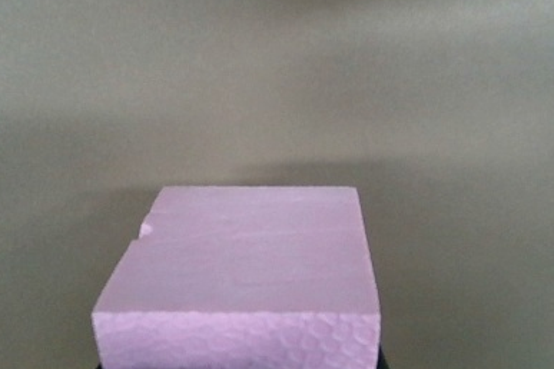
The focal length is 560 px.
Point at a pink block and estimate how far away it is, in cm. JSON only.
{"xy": [238, 313], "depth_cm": 11.9}
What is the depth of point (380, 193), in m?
0.234
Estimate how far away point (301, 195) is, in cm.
17.2
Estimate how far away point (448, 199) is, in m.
0.240
